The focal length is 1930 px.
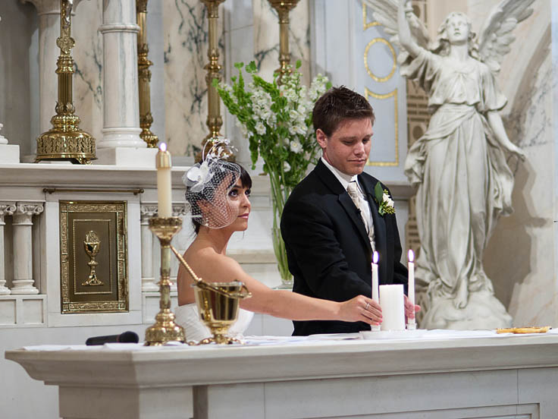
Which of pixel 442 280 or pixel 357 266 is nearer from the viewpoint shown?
pixel 357 266

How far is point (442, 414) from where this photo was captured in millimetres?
5297

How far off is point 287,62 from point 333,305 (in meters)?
6.89

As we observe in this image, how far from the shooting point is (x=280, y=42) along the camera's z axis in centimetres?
1252

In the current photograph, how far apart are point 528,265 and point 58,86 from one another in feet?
11.7

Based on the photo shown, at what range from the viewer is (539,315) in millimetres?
12558

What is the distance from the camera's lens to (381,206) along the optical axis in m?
6.77

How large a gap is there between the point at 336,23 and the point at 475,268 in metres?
2.23

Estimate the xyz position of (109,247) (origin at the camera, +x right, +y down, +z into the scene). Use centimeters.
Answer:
(-93, 21, 1055)

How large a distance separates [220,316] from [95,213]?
5.62 metres

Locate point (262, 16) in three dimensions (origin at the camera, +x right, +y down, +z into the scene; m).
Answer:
(-0.11, -1.31, 13.07)

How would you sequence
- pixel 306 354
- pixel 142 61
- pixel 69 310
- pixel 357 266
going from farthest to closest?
pixel 142 61, pixel 69 310, pixel 357 266, pixel 306 354

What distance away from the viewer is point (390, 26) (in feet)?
40.2

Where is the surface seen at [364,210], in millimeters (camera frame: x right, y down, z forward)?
(300, 4, 6787)

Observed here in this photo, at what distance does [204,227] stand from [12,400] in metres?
4.01

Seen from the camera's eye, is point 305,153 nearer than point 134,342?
No

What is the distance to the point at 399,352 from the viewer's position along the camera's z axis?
508 cm

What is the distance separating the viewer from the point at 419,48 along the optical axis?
12.0 meters

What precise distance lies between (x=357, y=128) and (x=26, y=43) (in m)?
5.81

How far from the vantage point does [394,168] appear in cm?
1349

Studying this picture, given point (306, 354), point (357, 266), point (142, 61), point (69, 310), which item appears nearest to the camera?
point (306, 354)

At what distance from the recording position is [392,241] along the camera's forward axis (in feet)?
22.6

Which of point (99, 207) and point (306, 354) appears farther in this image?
point (99, 207)
